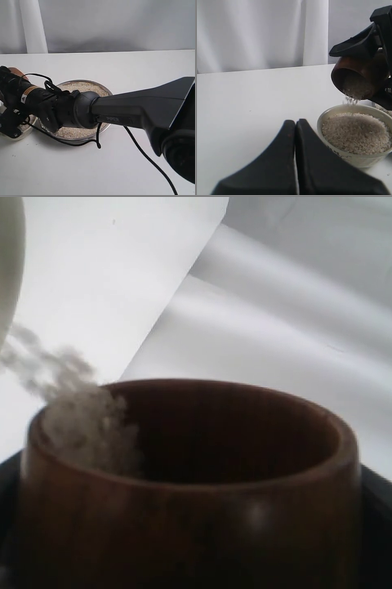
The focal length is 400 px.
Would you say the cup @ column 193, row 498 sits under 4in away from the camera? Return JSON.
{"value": true}
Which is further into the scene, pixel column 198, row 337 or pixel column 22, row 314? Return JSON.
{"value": "pixel column 198, row 337"}
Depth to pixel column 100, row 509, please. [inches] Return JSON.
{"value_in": 2.7}
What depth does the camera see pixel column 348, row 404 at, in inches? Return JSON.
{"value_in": 24.7}
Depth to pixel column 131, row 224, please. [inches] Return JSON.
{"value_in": 13.7}
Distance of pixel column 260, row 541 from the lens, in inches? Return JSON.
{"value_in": 2.7}
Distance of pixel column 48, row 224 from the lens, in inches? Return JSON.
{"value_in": 9.1}
